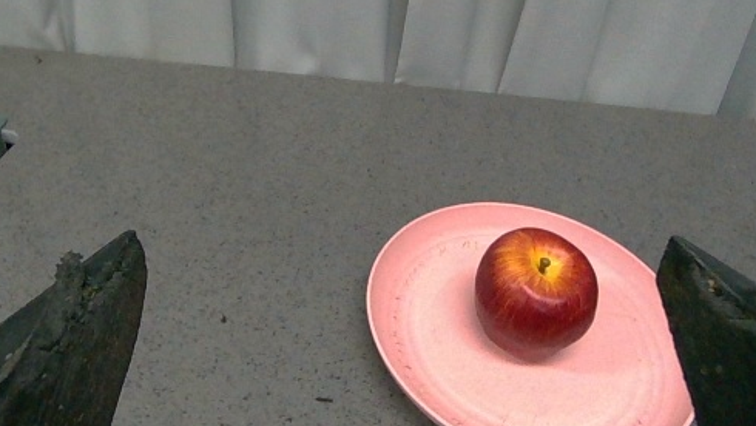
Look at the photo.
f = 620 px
To grab the apple at (537, 292), do I steer left or right? right
After a 19 inches push forward along its pointing axis, is the end effector still shy of the apple at (537, 292)? No.
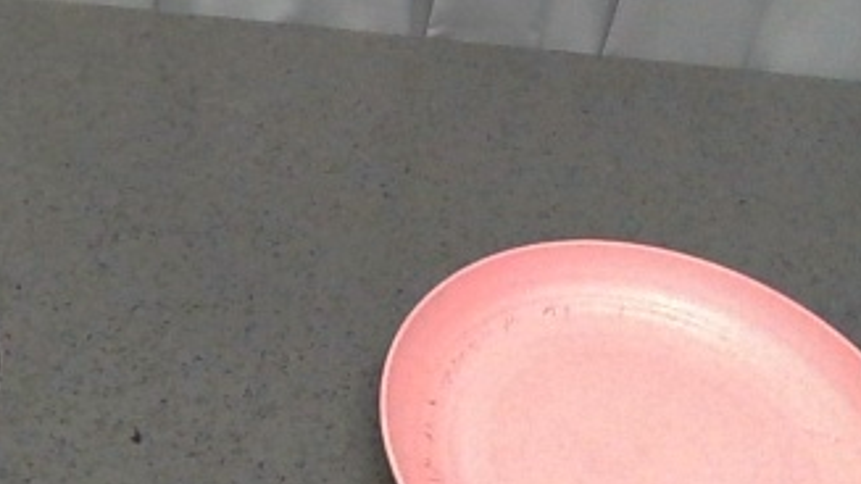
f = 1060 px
To grab the plate at (646, 461), do I steer left or right? right
After a 20 inches push forward along its pointing axis, is the end effector still shy of the plate at (646, 461)? No.
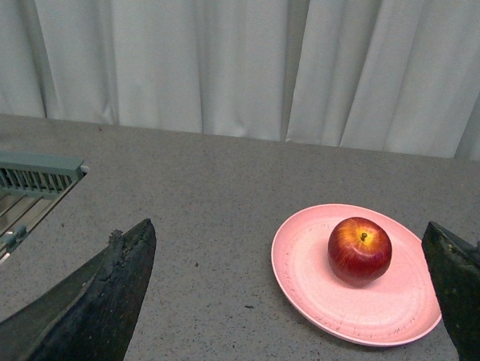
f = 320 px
To grab the plate at (306, 284), do I steer left or right? right
After a 20 inches push forward along its pointing axis, is the end effector still shy of the apple at (359, 251)? No.
